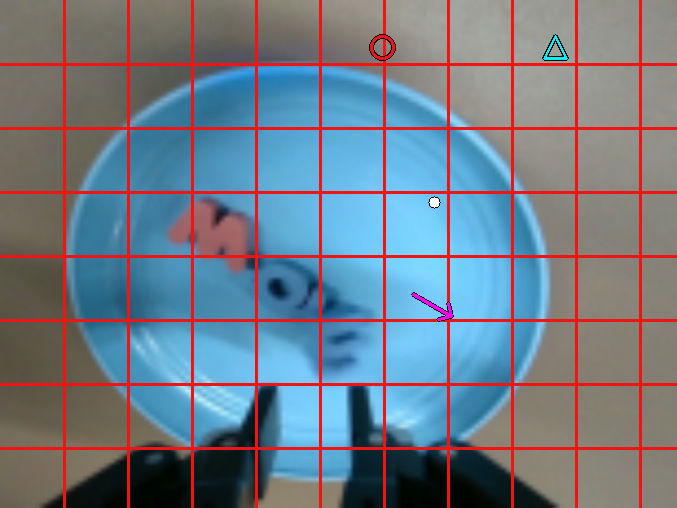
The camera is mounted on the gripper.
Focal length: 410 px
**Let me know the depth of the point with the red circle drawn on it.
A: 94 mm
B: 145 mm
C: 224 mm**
B

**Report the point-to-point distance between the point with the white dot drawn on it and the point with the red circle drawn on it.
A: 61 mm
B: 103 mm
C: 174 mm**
A

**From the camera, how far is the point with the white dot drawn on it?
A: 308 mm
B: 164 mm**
B

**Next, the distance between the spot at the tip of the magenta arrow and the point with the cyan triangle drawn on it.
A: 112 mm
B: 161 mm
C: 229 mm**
A

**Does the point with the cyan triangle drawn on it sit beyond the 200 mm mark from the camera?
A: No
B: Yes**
A

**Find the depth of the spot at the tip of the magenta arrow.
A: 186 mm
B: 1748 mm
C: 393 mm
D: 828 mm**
A

